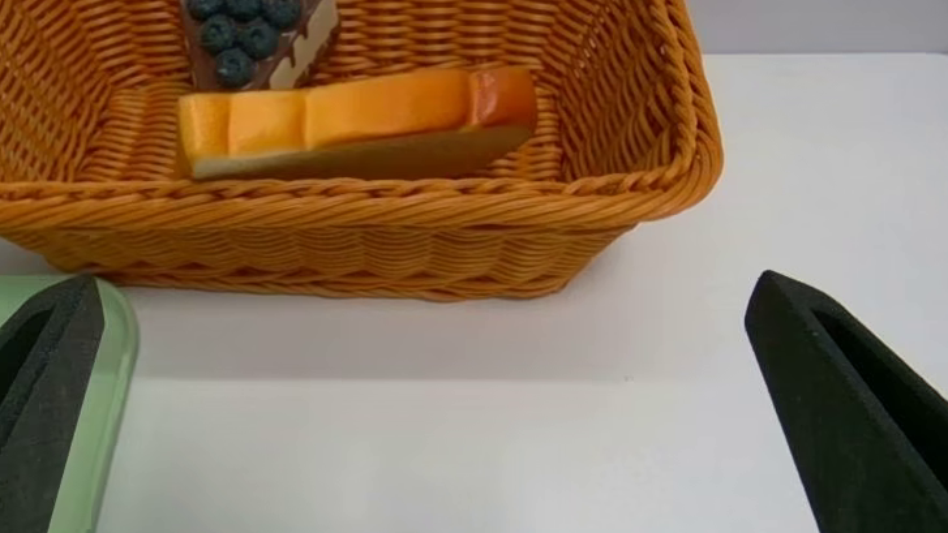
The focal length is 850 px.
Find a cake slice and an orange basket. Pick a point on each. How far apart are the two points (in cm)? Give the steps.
Cake slice: pixel (420, 124), depth ≈ 28.1 cm
Orange basket: pixel (25, 146), depth ≈ 36.9 cm
Gap in the image plane ≈ 16.6 cm
Depth gap = 36.9 - 28.1 = 8.8 cm
Total distance = sqrt(gap in the image plane^2 + depth gap^2) = sqrt(16.6^2 + 8.8^2) = 18.8 cm
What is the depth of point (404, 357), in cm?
34.2
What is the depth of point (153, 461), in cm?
32.0
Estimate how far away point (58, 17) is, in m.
0.403
